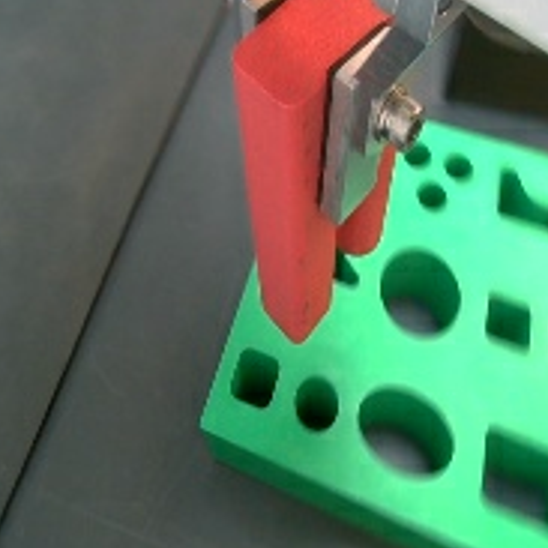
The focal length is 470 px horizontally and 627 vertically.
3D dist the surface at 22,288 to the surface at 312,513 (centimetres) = 23.5
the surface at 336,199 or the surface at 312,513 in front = surface at 336,199
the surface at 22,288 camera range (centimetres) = 33.8
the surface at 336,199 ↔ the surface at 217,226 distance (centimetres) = 27.7
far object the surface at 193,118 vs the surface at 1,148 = surface at 193,118
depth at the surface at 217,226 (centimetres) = 40.6
